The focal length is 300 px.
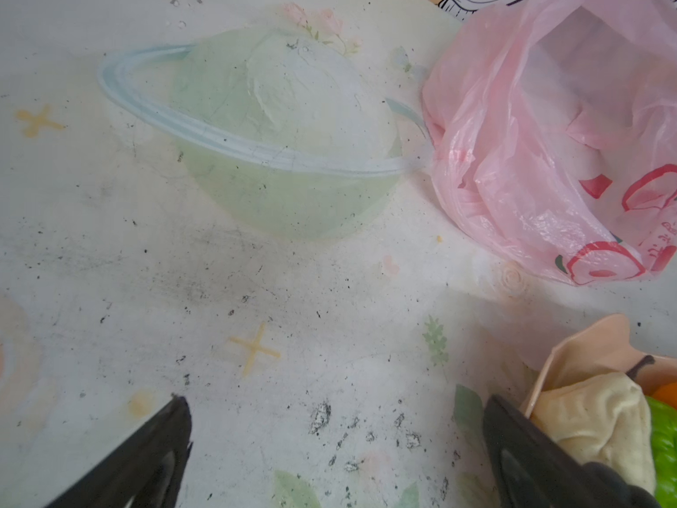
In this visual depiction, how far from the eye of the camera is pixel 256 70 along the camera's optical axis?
0.25 metres

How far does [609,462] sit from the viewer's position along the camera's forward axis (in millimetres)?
180

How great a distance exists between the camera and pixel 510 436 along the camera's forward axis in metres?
0.08

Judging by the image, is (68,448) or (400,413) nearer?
(68,448)

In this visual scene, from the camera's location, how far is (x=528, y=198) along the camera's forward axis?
25.3 cm

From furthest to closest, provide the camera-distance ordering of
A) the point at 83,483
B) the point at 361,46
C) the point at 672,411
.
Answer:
the point at 361,46 → the point at 672,411 → the point at 83,483

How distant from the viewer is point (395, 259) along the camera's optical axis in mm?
247

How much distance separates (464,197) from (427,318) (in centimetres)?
11.6

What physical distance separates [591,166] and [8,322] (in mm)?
596

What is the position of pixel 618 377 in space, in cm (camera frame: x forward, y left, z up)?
(19.6, -18.3, -7.5)

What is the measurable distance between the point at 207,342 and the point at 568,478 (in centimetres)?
17.5

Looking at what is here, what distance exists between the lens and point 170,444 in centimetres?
8.3

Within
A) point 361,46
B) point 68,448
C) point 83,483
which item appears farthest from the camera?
point 361,46

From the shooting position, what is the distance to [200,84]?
0.748 ft

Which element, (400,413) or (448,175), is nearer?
(400,413)

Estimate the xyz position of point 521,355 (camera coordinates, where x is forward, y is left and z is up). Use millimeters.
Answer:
(267, -163, -84)

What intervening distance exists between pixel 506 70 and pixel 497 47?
24mm

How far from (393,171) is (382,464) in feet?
0.71

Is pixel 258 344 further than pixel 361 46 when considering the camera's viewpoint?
No

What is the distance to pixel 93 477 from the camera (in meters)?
0.06

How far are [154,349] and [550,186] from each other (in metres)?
0.31

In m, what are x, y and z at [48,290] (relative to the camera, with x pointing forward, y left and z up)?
(0.162, 0.157, -0.018)

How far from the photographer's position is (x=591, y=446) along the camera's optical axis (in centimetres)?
18.6
